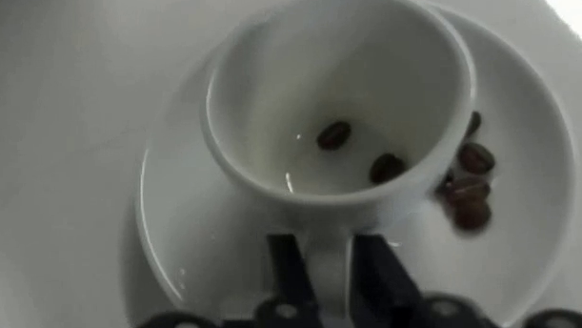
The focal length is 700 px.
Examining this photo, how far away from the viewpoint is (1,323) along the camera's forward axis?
211 millimetres

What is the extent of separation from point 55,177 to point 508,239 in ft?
0.476

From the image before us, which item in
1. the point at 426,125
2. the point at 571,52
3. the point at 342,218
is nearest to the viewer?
the point at 342,218

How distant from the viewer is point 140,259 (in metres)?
0.215

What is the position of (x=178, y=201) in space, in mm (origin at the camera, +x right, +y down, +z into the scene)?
(-34, 11, 209)

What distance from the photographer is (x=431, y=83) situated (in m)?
0.177

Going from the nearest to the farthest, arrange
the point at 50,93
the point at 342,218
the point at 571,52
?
the point at 342,218
the point at 571,52
the point at 50,93

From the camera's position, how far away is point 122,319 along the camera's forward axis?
20.6 cm

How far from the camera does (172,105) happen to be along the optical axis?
226 millimetres

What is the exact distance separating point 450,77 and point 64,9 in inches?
6.64

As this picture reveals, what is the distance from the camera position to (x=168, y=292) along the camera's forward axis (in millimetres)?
193

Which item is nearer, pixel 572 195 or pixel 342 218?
pixel 342 218

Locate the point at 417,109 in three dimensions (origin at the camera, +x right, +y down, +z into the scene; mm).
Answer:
(32, -14, 185)

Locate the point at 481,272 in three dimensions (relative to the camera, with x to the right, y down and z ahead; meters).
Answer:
(0.049, 0.029, 0.191)

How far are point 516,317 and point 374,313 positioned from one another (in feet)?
0.154

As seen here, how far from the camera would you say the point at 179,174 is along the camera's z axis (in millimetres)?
214

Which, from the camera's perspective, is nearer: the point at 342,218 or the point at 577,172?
the point at 342,218

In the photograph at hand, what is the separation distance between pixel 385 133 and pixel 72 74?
0.123 meters

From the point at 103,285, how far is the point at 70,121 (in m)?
0.066

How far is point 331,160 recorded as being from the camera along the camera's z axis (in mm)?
210

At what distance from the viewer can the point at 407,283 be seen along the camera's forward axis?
0.144 m

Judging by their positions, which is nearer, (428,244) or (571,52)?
(428,244)
